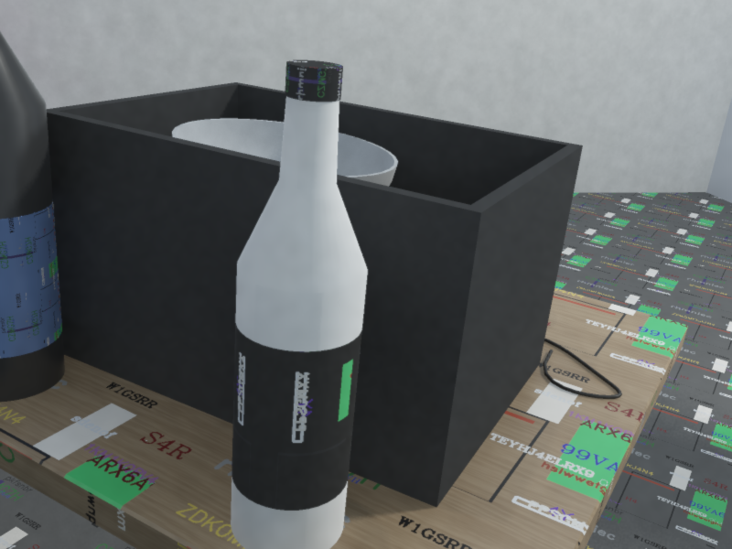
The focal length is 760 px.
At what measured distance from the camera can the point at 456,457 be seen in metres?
0.554

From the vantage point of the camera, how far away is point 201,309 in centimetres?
59.3

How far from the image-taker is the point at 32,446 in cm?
56.6

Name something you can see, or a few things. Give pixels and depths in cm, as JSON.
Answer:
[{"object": "bottle", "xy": [297, 336], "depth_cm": 42.0}]

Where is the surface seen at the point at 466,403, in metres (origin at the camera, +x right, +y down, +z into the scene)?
(0.071, 0.092, 0.541)

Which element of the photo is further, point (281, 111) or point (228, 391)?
point (281, 111)

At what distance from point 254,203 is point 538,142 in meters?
0.282

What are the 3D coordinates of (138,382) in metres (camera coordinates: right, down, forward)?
(-0.196, 0.093, 0.655)

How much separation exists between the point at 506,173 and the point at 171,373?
13.68 inches

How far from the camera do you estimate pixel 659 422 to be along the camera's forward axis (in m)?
1.833

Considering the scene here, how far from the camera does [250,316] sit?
0.427 m

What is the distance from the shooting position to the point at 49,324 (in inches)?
24.51

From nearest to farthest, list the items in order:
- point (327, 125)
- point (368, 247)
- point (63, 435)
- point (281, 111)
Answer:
point (327, 125) → point (368, 247) → point (63, 435) → point (281, 111)

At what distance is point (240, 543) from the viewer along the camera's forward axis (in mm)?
490

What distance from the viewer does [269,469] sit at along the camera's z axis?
1.494 ft

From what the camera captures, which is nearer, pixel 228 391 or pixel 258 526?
pixel 258 526

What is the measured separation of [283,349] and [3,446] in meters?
0.283

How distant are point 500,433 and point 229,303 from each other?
0.821 feet
